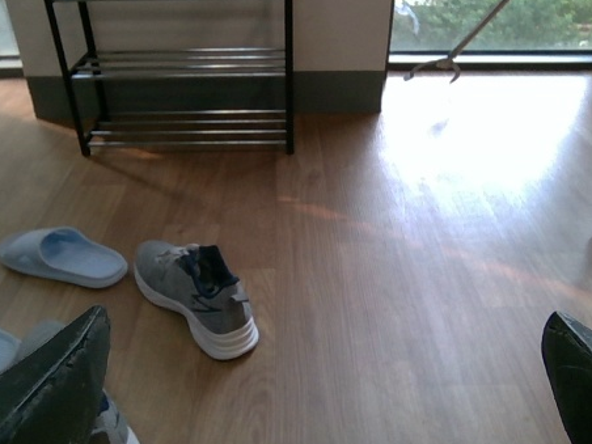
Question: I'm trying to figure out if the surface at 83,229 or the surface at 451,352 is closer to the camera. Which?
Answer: surface at 451,352

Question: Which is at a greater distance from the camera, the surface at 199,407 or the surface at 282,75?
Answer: surface at 282,75

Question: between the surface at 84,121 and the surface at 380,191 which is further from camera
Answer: surface at 84,121

